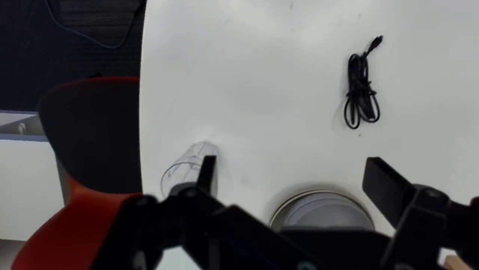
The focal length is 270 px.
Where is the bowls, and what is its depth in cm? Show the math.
Location: (330, 212)
Edges: (276, 209), (366, 210)
Apparent span = √((366 − 276)² + (210 − 209)²) = 90 px
Actual span ≈ 18.2 cm
Depth = focal length × actual span ÷ apparent span = 270 × 18.2 ÷ 90 = 54.6 cm
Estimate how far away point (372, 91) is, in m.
0.512
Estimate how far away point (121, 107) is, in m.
0.891
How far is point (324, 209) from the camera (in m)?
0.510
